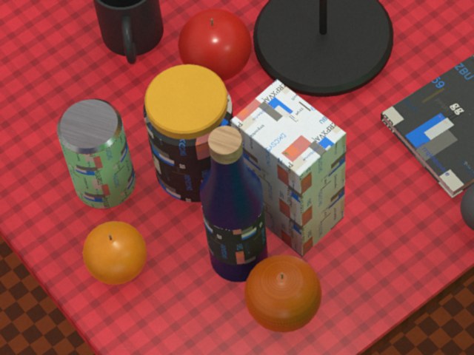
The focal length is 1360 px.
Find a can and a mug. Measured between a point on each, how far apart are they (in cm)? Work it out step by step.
Can: at (97, 152), depth: about 135.1 cm
Mug: at (129, 26), depth: about 147.9 cm
Difference across the image: about 14.1 cm
Depth difference = 147.9 - 135.1 = 12.8 cm
Total distance = sqrt(difference across the image^2 + depth difference^2) = sqrt(14.1^2 + 12.8^2) = 19.0 cm
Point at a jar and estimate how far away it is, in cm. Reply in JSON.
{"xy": [184, 126], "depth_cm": 133.3}
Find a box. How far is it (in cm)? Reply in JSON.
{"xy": [295, 165], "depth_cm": 127.1}
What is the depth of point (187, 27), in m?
1.49
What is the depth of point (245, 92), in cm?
151.8
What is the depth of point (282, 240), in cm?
142.1
